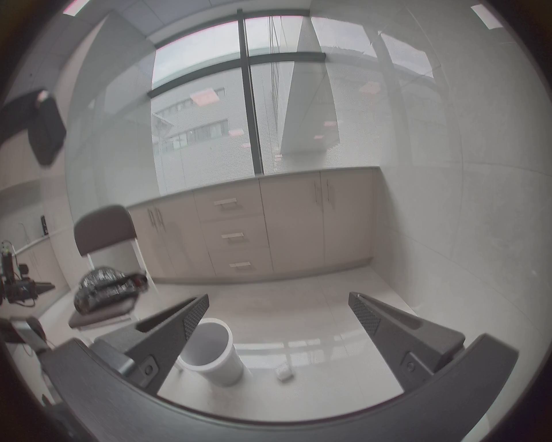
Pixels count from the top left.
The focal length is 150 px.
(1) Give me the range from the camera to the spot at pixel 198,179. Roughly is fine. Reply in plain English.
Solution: Roughly 55 inches.
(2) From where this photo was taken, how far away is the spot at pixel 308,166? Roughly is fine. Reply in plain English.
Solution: Approximately 55 inches.
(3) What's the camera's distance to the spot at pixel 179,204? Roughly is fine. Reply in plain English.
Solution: Approximately 36 inches.
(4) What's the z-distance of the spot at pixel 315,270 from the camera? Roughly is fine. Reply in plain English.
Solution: About 44 inches from the camera.
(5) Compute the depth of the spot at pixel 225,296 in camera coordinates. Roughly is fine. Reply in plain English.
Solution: Depth: 40 inches.
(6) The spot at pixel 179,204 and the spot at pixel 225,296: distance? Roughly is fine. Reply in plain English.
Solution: That's roughly 29 inches.
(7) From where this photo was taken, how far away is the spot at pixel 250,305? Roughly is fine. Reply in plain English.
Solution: Around 36 inches.
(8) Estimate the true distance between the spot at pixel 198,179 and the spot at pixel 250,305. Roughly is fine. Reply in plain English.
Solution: About 50 inches.
